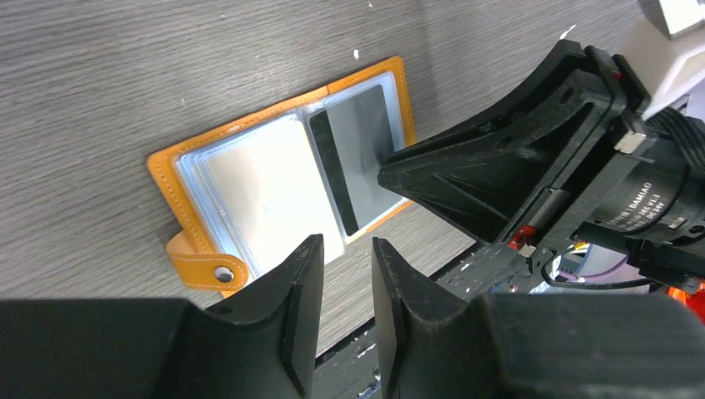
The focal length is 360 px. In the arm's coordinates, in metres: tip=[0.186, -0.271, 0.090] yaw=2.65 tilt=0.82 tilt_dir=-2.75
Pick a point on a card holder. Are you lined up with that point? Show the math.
Card holder: pixel (268, 180)
Where the gripper would land if lowered vertically: (280, 207)
Error right in the picture ~ -0.006 m
Error up in the picture ~ 0.016 m
Picture right, in the arm's axes = (cos(yaw), sin(yaw)) = (cos(2.65), sin(2.65)) = (-0.882, 0.472)
Picture up, in the arm's axes = (-sin(yaw), cos(yaw)) = (-0.472, -0.882)
Move = error right * picture right + error up * picture up = -0.006 * (-0.882, 0.472) + 0.016 * (-0.472, -0.882) = (-0.002, -0.017) m
Goal = tip + move = (0.186, -0.271) + (-0.002, -0.017) = (0.184, -0.288) m
Distance to move = sqrt((-0.002)**2 + (-0.017)**2) = 0.017 m
Lined up (within 0.02 m)? 0.017 < 0.02, so yes
